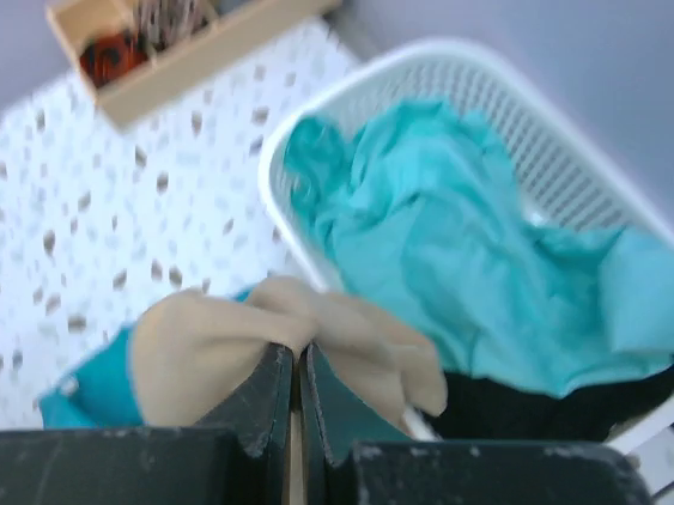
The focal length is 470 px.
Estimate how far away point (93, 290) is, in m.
0.488
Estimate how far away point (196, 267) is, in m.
0.479
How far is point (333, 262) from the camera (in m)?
0.439
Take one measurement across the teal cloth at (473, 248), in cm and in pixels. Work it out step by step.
Real span ≈ 31.8 cm
Opposite edges: (301, 121), (646, 376)
Apparent span = √((646 - 301)² + (376 - 121)²) = 429 px
